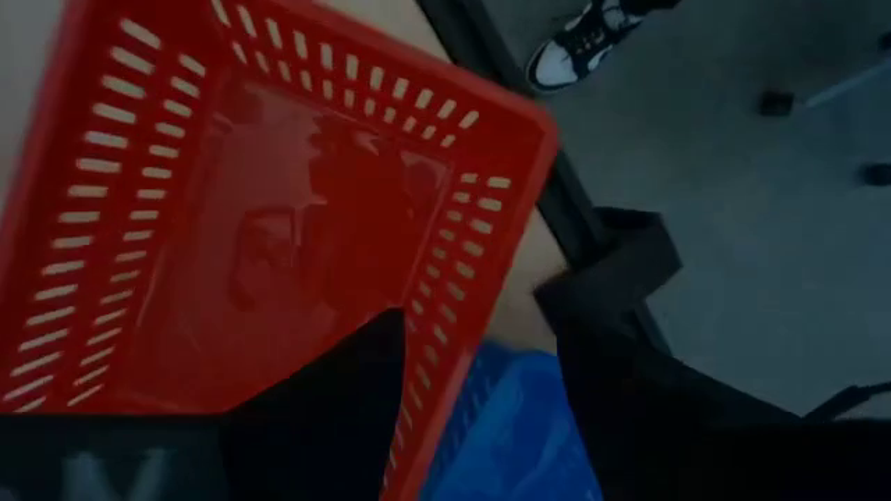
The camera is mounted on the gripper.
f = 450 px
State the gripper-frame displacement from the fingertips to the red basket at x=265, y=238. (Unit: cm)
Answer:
Left by 7.7 centimeters, then up by 0.5 centimeters, then forward by 5.9 centimeters.
